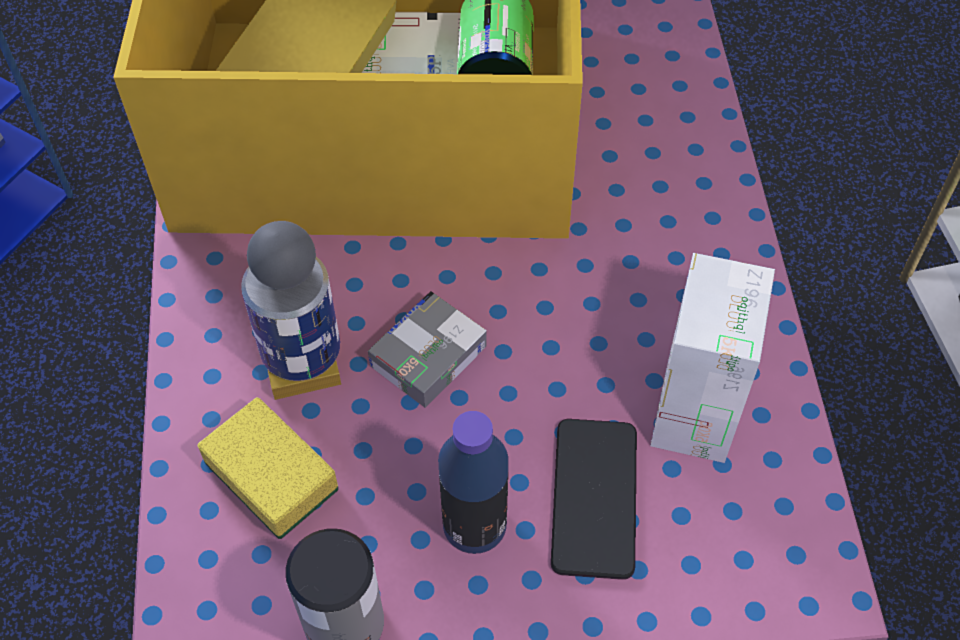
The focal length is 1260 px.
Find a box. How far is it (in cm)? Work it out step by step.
Location: (713, 356)
Edges: (671, 348), (757, 368)
Size in the image = √((757 - 671)² + (368 - 348)²) = 88 px
Actual size ≈ 6.8 cm
Distance = focal length · actual size / size in the image = 1260 · 6.8 / 88 = 97.4 cm
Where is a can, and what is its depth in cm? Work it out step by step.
Location: (496, 38)
Edges: (459, 37), (532, 37)
Size in the image = 532 - 459 = 73 px
Actual size ≈ 7.1 cm
Distance = focal length · actual size / size in the image = 1260 · 7.1 / 73 = 122.5 cm
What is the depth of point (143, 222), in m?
2.40
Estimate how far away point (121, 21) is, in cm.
269.7
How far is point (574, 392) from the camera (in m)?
1.16
